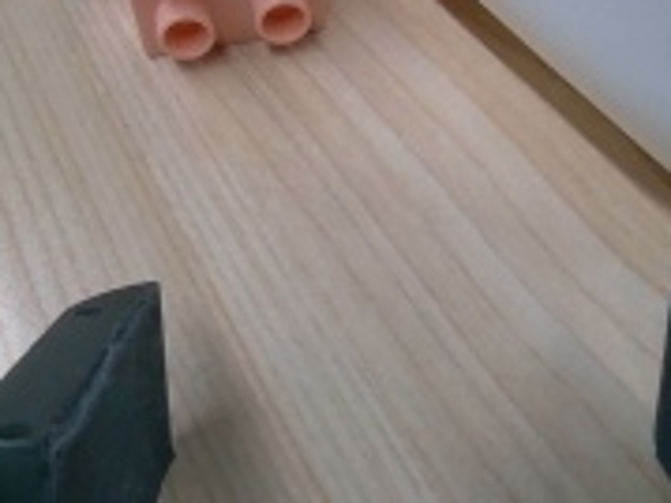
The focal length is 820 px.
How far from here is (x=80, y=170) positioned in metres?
0.130

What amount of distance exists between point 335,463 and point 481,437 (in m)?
0.019

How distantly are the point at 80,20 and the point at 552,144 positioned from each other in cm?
8.6

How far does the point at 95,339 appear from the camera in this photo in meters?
0.075

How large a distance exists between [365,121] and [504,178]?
0.025m

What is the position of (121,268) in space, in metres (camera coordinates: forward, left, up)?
(0.120, 0.031, -0.003)

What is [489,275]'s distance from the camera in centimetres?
11.9

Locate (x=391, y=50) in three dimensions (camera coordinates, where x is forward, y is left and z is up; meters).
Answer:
(0.143, -0.010, 0.035)

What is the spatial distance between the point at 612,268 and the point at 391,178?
0.036 meters

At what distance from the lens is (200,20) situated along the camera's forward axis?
135 mm

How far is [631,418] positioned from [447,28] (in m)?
0.076

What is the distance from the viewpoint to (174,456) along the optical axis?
0.105 m

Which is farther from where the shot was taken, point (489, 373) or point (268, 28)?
point (268, 28)

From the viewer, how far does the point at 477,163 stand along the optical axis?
0.130 metres

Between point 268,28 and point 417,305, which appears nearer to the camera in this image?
point 417,305

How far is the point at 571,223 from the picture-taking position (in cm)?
12.3

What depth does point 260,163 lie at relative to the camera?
130mm

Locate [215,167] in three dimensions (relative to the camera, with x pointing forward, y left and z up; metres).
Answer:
(0.130, 0.019, 0.013)

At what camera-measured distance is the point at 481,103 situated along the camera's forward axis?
137mm

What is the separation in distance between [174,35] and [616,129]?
0.074 metres

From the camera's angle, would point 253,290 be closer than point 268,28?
Yes
